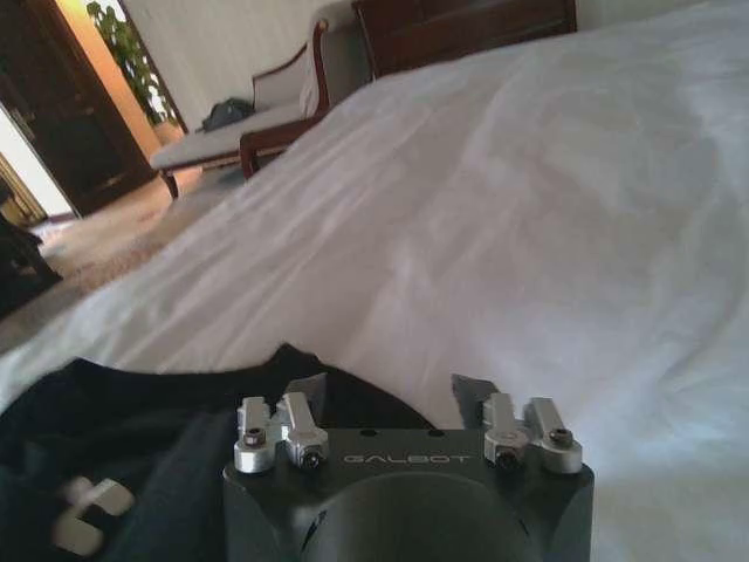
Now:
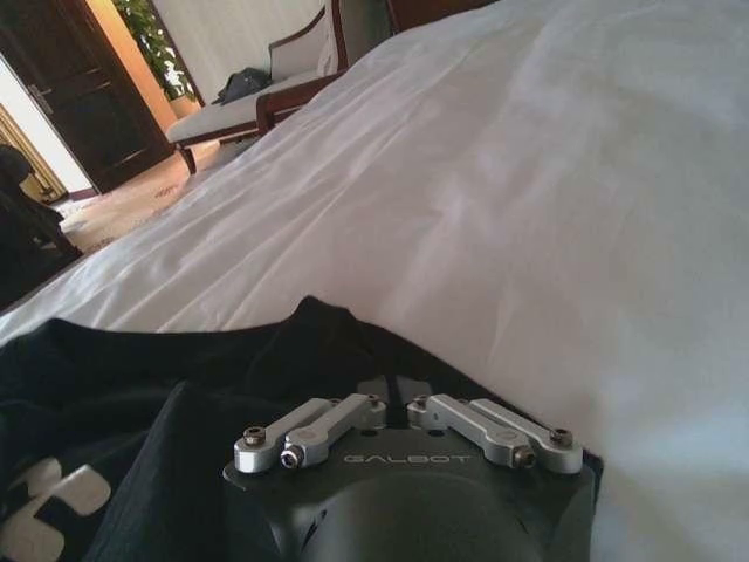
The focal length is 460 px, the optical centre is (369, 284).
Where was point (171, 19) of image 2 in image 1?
[155, 46]
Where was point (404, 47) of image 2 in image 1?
[377, 98]
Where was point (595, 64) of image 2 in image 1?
[530, 138]
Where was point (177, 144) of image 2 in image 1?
[160, 170]
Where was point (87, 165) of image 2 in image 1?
[67, 189]
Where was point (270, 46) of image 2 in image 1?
[254, 78]
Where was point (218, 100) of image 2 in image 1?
[201, 128]
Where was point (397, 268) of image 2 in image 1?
[357, 321]
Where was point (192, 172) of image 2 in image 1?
[174, 198]
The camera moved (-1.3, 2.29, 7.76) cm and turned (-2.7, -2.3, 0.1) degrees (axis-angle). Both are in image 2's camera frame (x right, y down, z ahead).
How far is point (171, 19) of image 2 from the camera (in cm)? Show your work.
In image 1: (155, 46)
Lens distortion: small
With the camera's turn undone = (155, 46) rotated by (2.7, 2.3, -0.1) degrees = (171, 23)
Disparity in y = 23 - 19 = 4 px, too small to triangulate
Estimated depth: about 366.4 cm
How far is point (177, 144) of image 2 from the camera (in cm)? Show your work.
In image 1: (160, 170)
Lens distortion: small
With the camera's turn undone = (160, 170) rotated by (2.7, 2.3, -0.1) degrees = (179, 149)
Disparity in y = 149 - 144 = 5 px, too small to triangulate
Estimated depth: about 350.8 cm
